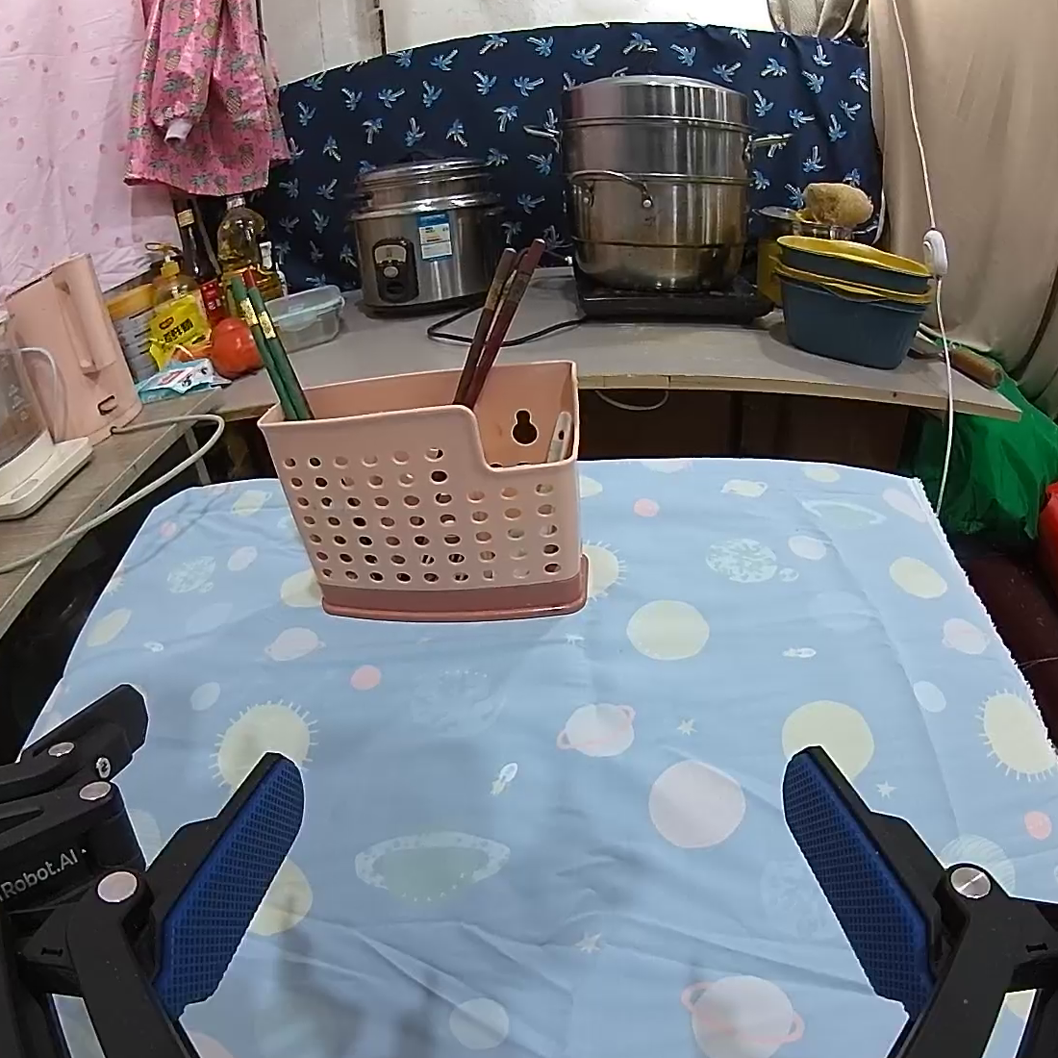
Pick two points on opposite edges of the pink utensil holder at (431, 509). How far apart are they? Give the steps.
Physical size ≈ 16.0 cm
Opposite edges: (416, 373), (429, 620)
Size in the image = √((429 - 416)² + (620 - 373)²) = 247 px
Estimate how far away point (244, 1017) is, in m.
0.19
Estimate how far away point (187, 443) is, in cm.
67.2
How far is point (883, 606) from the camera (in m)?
0.36
